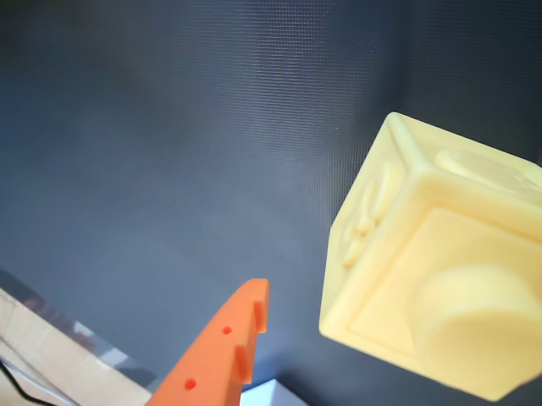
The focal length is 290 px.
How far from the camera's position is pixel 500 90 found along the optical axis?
156mm

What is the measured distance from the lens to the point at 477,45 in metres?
0.15

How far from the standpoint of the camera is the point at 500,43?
146 millimetres

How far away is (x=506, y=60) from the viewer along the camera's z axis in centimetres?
14.9

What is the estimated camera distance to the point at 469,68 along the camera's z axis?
155mm

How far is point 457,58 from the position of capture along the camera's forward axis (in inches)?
6.05

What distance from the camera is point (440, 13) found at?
0.14m

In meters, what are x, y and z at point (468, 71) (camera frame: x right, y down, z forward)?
(0.106, -0.072, 0.155)

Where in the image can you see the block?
(432, 295)

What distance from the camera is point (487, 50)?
0.15 meters
